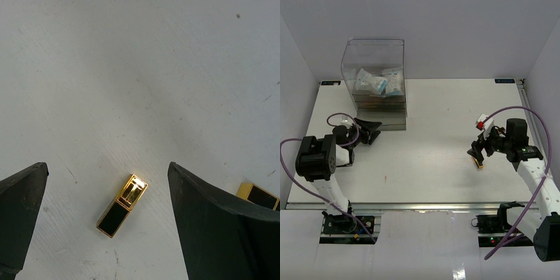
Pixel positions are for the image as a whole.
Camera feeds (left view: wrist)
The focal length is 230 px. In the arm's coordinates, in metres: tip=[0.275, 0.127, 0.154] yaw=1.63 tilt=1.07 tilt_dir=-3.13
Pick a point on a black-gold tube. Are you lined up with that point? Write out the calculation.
Black-gold tube: pixel (122, 206)
Going straight down, the gripper lands at: (102, 176)
Gap right in the image ≈ 0.024 m
Gap up in the image ≈ -0.034 m
Image right, in the arm's axes = (cos(yaw), sin(yaw)) = (cos(1.63), sin(1.63)) = (-0.059, 0.998)
Image up, in the arm's axes = (-sin(yaw), cos(yaw)) = (-0.998, -0.059)
Move = gap right · image right + gap up · image up = 0.024 · (-0.059, 0.998) + (-0.034) · (-0.998, -0.059) = (0.033, 0.026) m
Goal = tip + move = (0.275, 0.127) + (0.033, 0.026) = (0.308, 0.153) m
Length of the move = √(0.033² + 0.026²) = 0.042 m
Lined up (within 0.02 m)? 0.042 ≥ 0.02, so no
